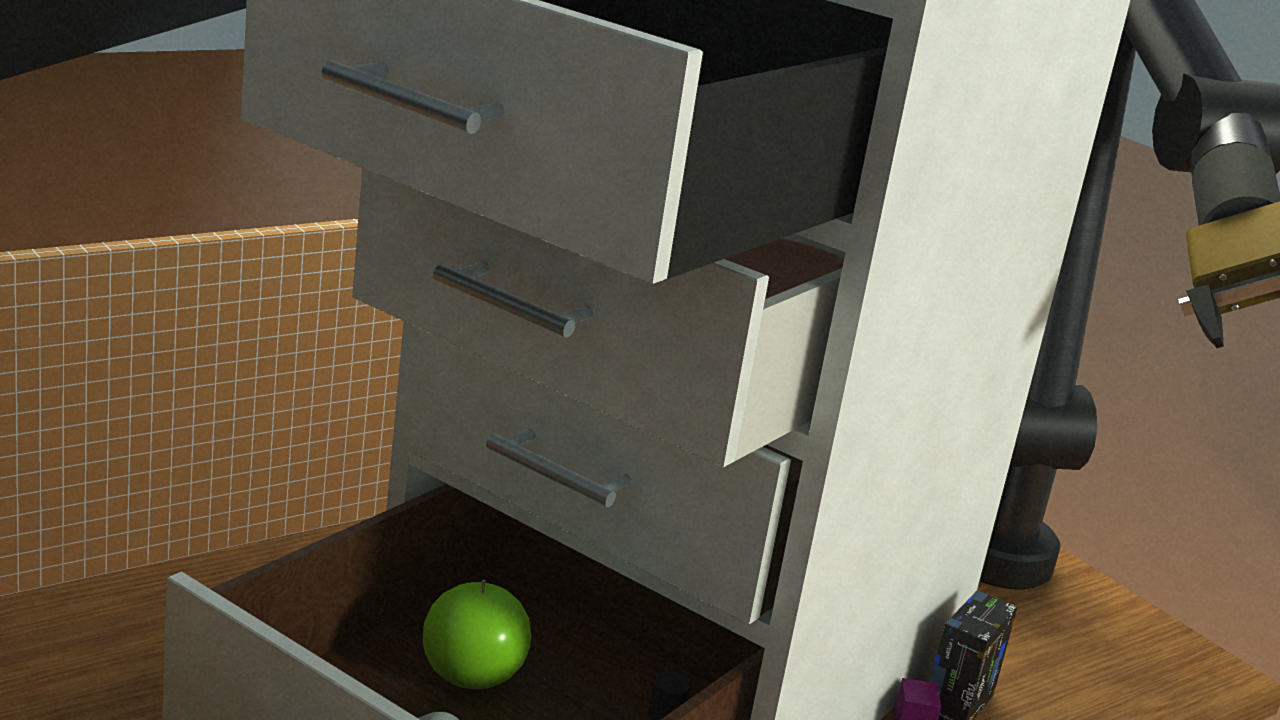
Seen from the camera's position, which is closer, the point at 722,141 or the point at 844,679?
the point at 722,141

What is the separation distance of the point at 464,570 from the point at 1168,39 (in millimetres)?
700

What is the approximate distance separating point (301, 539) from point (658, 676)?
1.188 feet

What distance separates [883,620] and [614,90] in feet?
1.74

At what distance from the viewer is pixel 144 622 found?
123.8 centimetres

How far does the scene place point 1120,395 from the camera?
4038 millimetres

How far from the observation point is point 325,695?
98.6cm

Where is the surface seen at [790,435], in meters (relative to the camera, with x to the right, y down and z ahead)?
(0.093, 0.047, 1.019)

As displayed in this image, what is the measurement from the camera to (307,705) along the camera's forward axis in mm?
999

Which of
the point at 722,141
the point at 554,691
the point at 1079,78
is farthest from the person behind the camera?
the point at 554,691

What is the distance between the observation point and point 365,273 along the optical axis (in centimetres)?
109.0

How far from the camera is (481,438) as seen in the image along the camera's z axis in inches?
45.82

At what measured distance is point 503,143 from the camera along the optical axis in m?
0.85

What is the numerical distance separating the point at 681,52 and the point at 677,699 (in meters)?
0.55

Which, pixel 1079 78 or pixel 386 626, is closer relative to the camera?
pixel 1079 78

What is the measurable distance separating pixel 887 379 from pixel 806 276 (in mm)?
186

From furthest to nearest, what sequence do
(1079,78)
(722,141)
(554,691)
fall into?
1. (554,691)
2. (1079,78)
3. (722,141)

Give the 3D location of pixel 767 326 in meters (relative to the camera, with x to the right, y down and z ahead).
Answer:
(0.072, -0.019, 0.939)

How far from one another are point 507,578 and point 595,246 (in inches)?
21.77

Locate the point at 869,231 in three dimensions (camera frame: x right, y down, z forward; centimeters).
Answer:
(13.2, -7.4, 95.0)

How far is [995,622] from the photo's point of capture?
1.25m

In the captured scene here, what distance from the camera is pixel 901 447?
1.09m
